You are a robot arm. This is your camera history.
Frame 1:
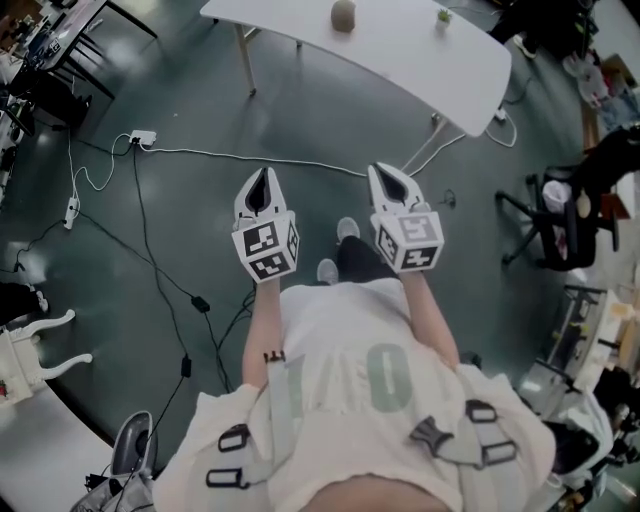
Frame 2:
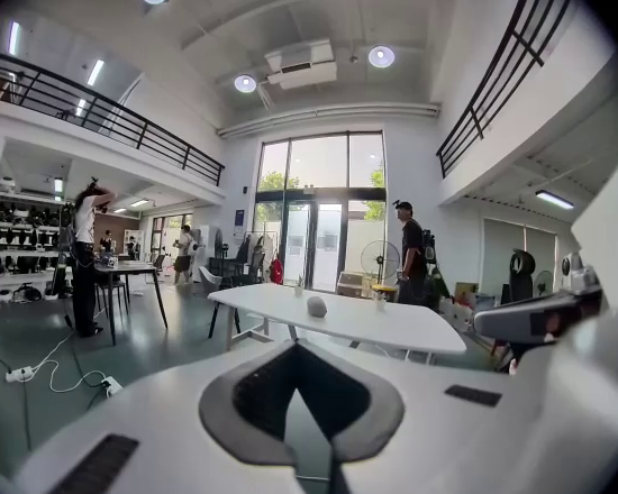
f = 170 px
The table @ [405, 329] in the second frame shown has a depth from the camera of 60 cm.
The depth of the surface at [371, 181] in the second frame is 391 cm.
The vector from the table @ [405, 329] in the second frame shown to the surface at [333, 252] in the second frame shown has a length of 345 cm.
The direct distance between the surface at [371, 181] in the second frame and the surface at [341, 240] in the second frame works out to 164 cm.
